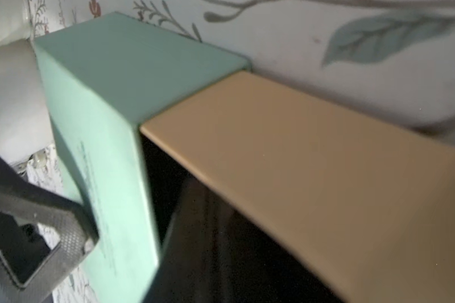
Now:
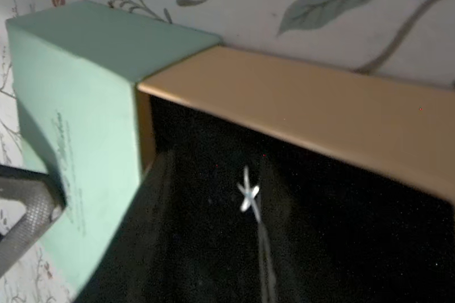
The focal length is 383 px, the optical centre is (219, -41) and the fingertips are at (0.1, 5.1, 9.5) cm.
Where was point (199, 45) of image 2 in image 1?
[222, 71]
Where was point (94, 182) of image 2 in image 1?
[116, 222]
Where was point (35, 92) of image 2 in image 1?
[61, 115]
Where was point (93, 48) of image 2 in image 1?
[104, 77]
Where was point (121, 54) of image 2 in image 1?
[129, 86]
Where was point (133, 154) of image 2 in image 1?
[144, 205]
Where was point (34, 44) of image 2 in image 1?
[53, 67]
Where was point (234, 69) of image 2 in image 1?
[252, 109]
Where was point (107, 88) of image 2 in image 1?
[113, 127]
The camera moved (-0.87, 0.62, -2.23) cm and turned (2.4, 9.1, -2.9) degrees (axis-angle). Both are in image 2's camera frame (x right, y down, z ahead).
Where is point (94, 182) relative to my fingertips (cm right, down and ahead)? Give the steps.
Match in image 1: (116, 222)
Lens distortion: small
Without the rotation = (116, 222) rotated by (-2.4, -9.1, 2.9) degrees = (27, 256)
Shift in y = 256 - 182 = 74 px
Pixels from centre = 256 - (-41) = 297 px
Depth = (focal length * move down - pixels from centre * move ahead) / shift = (383 * 0.62 - 297 * (-2.23)) / 74 = (237.46 - (-662.31)) / 74 = 899.77 / 74 = 12.2 cm
Right of the camera ≈ -3.9 cm
Down from the camera ≈ 6.7 cm
Offset = (right, down, depth) - fingertips = (-3.9, 6.7, 12.2) - (0.1, 5.1, 9.5) = (-4.0, 1.6, 2.7) cm
Would closing now pinch that exact spot? no
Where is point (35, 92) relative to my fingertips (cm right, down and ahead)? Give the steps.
Match in image 1: (61, 115)
Lens distortion: small
Without the rotation = (61, 115) rotated by (-2.4, -9.1, 2.9) degrees = (-29, 138)
Shift in x = -29 - 35 = -64 px
Pixels from centre = -29 - 219 = -248 px
Depth = (focal length * move right - pixels from centre * move ahead) / shift = (383 * (-0.87) - (-248) * (-2.23)) / (-64) = (-333.21 - 553.04) / (-64) = -886.25 / (-64) = 13.8 cm
Right of the camera ≈ -6.6 cm
Down from the camera ≈ 4.5 cm
Offset = (right, down, depth) - fingertips = (-6.6, 4.5, 13.8) - (0.1, 5.1, 9.5) = (-6.7, -0.6, 4.3) cm
Would closing now pinch that exact spot? no
